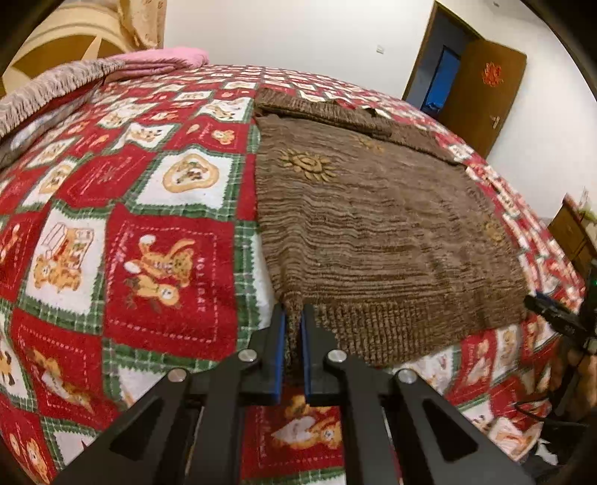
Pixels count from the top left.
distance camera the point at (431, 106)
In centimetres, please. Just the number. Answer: 315.6
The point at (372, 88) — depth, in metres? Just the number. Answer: 1.823
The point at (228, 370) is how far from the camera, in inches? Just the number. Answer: 2.6
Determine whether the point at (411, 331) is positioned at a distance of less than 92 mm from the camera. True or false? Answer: False.
